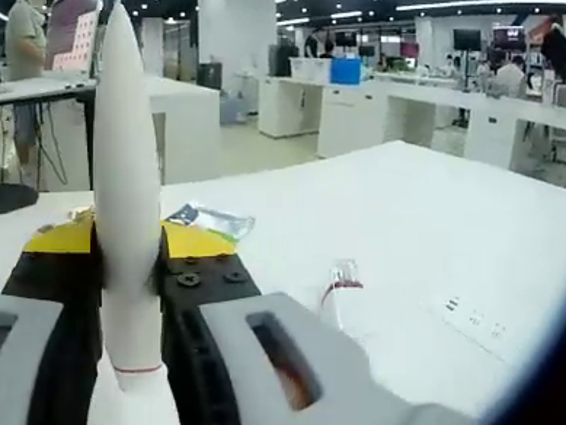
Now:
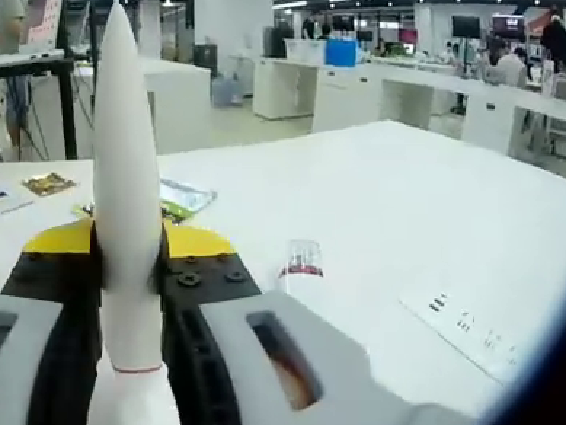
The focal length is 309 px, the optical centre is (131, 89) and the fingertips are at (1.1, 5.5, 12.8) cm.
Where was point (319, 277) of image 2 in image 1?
[359, 289]
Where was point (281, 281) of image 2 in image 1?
[326, 295]
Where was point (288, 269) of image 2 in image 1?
[334, 286]
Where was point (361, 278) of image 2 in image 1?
[385, 288]
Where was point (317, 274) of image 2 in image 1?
[358, 286]
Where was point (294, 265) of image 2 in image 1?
[337, 281]
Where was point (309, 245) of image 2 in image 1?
[344, 263]
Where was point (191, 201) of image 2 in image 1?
[233, 228]
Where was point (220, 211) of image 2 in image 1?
[257, 237]
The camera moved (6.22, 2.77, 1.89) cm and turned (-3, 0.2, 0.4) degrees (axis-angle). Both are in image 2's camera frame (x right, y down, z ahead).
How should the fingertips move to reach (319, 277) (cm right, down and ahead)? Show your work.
Match in image 1: (359, 289)
Lens distortion: too large to triangulate
Estimated depth ≈ 16.1 cm
Right of the camera ≈ 13.6 cm
Down from the camera ≈ 13.6 cm
Offset = (right, down, depth) - fingertips = (13.6, 13.6, 16.1) - (1.1, 5.5, 12.8) = (12.5, 8.1, 3.3) cm
If I closed now, would that point be between the fingertips? no
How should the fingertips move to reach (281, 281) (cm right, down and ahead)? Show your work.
Match in image 1: (326, 295)
Lens distortion: too large to triangulate
Estimated depth ≈ 17.5 cm
Right of the camera ≈ 11.1 cm
Down from the camera ≈ 14.2 cm
Offset = (right, down, depth) - fingertips = (11.1, 14.2, 17.5) - (1.1, 5.5, 12.8) = (10.0, 8.7, 4.7) cm
If I closed now, would that point be between the fingertips? no
